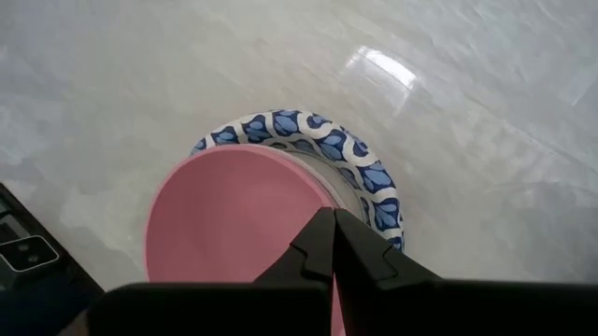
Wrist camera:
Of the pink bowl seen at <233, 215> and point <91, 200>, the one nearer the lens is the pink bowl seen at <233, 215>.
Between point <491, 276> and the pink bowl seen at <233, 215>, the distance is twenty centimetres.
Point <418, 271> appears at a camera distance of six centimetres.
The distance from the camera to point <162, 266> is twenty centimetres.
